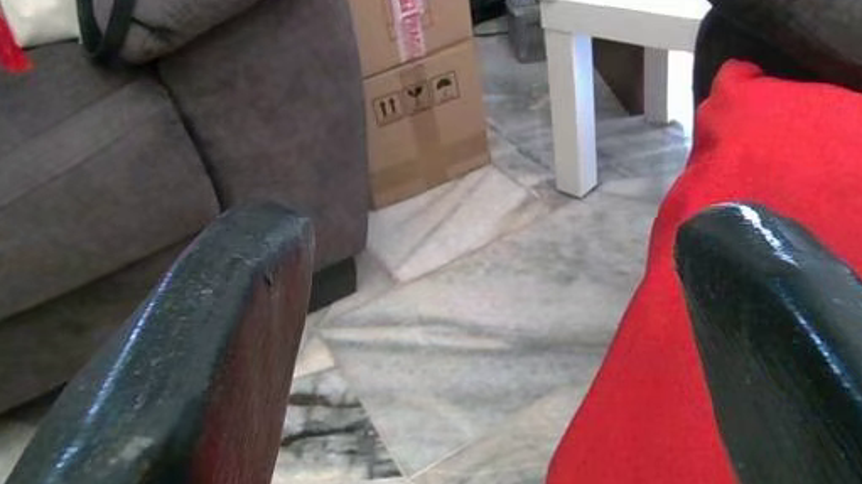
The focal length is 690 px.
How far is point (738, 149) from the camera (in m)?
0.394
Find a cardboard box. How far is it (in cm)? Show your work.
Position in the image: (425, 105)
Edges: (417, 62), (432, 186)
Apparent size = √((432 − 417)² + (186 − 62)²) = 125 px
Real size ≈ 21.2 cm
Depth = focal length × real size ÷ apparent size = 690 × 21.2 ÷ 125 = 117.0 cm
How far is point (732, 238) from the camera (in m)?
0.089
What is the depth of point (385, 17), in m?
1.006
